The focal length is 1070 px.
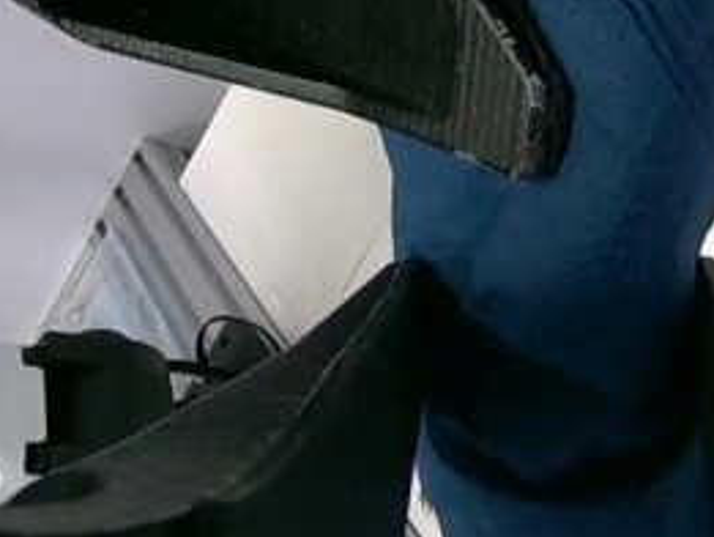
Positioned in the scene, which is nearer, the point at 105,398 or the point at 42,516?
the point at 42,516

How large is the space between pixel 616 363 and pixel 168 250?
24.79 inches

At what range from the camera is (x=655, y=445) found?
133 millimetres

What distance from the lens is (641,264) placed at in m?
0.119

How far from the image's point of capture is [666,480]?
13.5 cm

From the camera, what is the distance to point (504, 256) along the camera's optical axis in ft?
0.416

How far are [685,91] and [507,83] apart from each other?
0.063ft

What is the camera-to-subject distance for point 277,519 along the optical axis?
80 mm

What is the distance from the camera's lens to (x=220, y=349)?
0.646 m

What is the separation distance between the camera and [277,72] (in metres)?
0.138

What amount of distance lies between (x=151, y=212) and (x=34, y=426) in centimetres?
31.2

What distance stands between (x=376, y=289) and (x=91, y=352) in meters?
0.386

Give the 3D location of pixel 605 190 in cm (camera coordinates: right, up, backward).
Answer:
(2.7, 0.8, -11.5)

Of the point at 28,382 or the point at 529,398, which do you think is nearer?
the point at 529,398

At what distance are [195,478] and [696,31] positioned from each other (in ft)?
0.217

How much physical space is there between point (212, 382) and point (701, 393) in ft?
1.697

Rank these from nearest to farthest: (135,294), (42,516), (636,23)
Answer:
(42,516) → (636,23) → (135,294)

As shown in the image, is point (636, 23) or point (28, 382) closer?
point (636, 23)

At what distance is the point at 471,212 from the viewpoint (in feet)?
0.419

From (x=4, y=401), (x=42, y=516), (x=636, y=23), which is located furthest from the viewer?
(x=4, y=401)

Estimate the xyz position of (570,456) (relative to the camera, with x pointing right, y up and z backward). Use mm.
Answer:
(27, -23, -134)

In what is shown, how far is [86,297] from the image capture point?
81.4cm

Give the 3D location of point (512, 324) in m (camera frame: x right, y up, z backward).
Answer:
(0.019, -0.007, -0.130)
